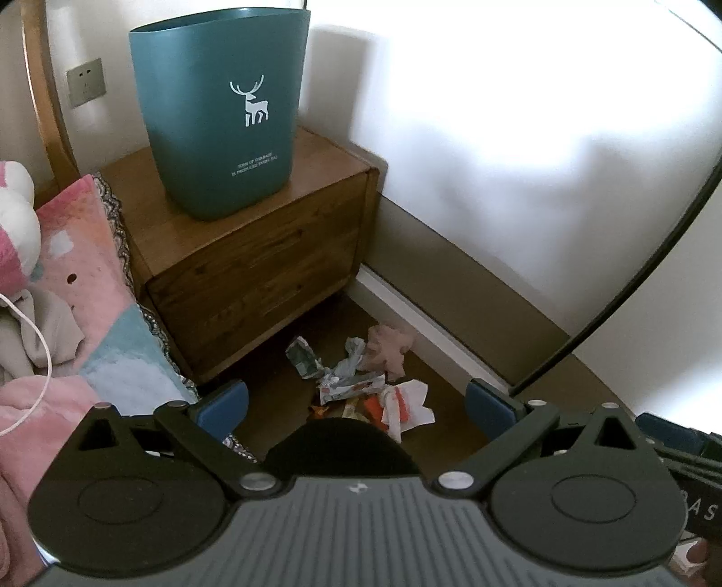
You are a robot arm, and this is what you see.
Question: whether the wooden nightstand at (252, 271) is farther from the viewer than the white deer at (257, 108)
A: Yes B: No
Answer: A

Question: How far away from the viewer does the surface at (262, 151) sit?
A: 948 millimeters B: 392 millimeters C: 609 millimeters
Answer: B

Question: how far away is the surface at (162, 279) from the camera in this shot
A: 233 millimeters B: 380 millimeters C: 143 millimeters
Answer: B

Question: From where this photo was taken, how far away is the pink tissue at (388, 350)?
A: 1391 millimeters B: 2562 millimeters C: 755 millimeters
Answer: C

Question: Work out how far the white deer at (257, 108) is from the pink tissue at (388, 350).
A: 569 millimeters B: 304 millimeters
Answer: A

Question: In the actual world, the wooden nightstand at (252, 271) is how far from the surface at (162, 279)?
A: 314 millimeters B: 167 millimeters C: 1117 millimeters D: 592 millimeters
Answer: B

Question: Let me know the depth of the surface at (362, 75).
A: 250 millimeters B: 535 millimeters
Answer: B

